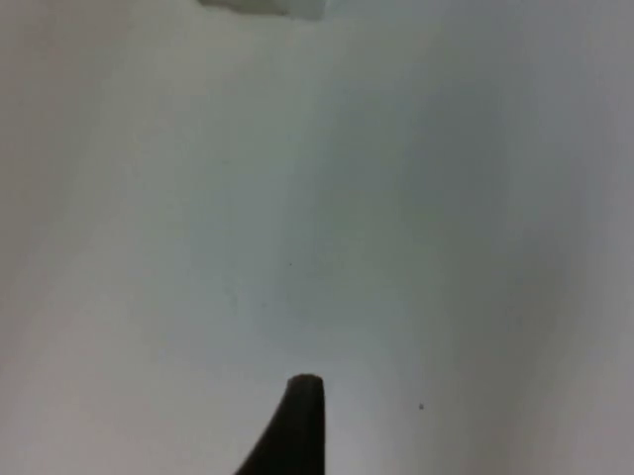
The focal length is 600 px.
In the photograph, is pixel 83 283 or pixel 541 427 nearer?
pixel 541 427

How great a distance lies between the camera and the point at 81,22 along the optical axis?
1.138 feet

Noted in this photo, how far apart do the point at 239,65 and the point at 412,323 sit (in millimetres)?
171

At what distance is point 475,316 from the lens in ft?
1.039

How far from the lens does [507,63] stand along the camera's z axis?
1.071 ft

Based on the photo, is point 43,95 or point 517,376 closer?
point 517,376

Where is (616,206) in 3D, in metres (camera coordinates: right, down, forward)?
(0.156, -0.025, 0.316)

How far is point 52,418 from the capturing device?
0.328 metres

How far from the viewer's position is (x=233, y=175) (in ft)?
1.093

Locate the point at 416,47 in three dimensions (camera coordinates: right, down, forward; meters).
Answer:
(0.055, -0.113, 0.331)

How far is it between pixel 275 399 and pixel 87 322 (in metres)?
0.111

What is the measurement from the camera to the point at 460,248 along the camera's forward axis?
32.0 cm

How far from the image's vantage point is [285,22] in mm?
338

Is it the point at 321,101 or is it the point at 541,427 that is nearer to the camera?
the point at 541,427

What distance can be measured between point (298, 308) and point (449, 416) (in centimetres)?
9.6

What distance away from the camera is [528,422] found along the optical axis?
310 millimetres

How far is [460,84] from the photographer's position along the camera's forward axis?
1.074 ft

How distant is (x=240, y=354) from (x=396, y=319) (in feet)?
0.281

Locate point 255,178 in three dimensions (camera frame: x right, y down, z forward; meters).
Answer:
(-0.033, -0.042, 0.332)

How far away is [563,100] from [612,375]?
5.72 inches

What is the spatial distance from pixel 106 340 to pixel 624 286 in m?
0.274
